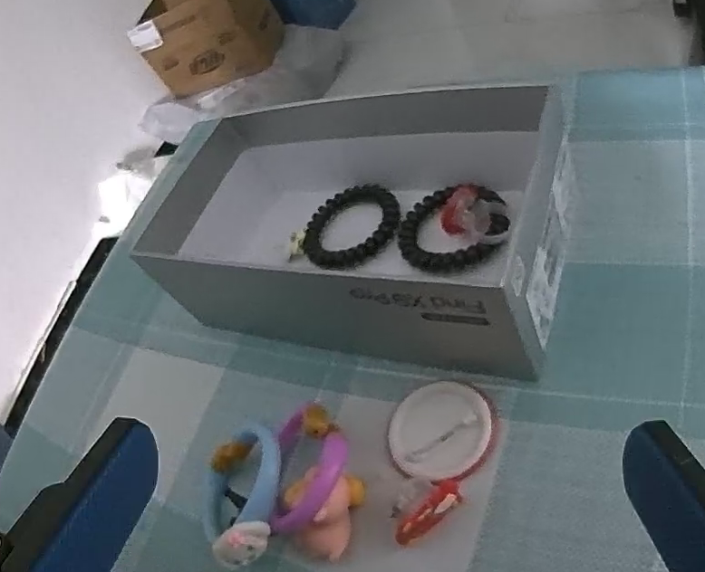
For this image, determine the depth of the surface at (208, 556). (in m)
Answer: Around 0.212 m
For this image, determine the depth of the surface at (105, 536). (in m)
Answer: Around 0.083 m
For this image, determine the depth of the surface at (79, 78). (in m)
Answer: Around 1.043 m
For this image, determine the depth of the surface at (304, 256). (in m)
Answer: Around 0.291 m
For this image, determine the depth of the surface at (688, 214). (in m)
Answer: Around 0.206 m
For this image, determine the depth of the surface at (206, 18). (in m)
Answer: Around 1.018 m
